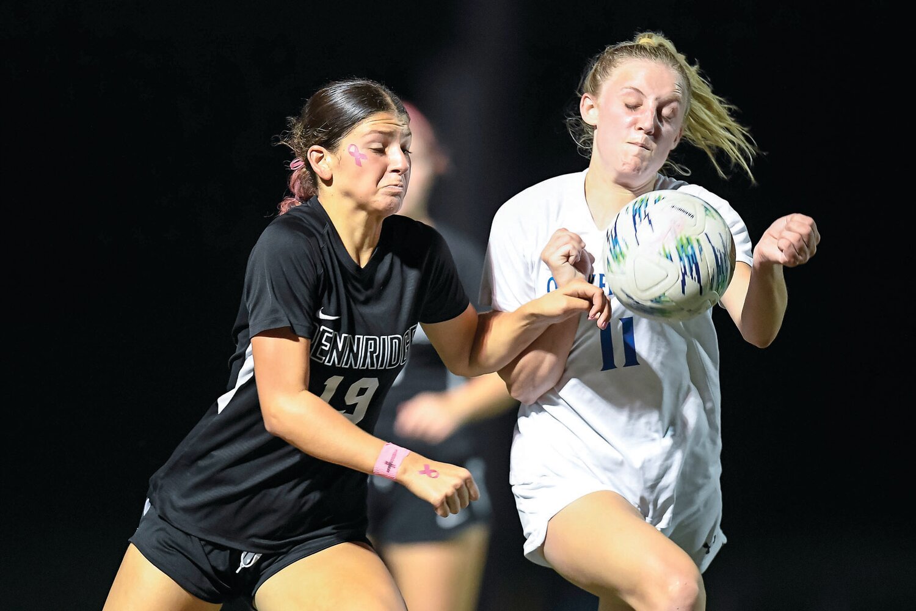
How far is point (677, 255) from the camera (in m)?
14.392
